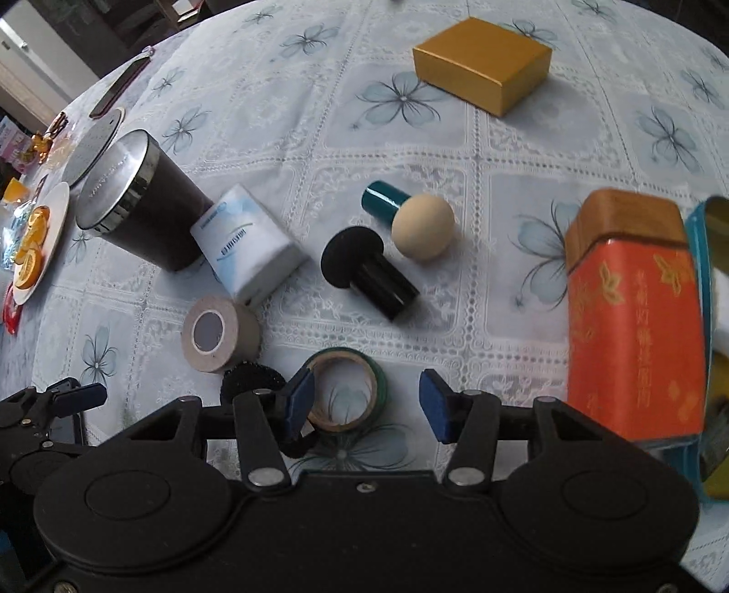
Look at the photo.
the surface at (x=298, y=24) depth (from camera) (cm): 34.2
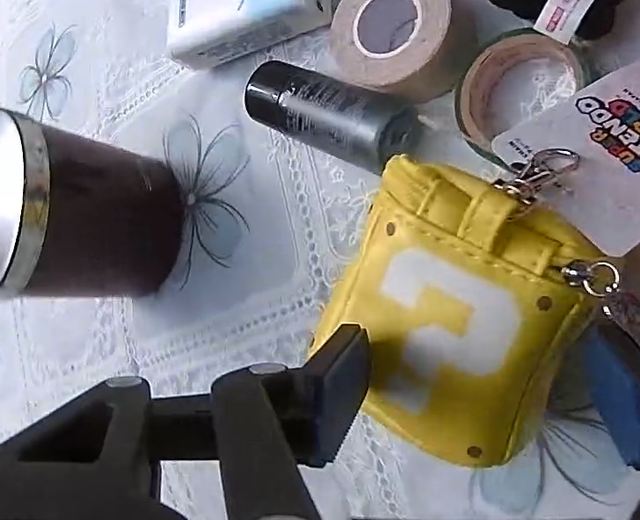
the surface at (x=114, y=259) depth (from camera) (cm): 29.2
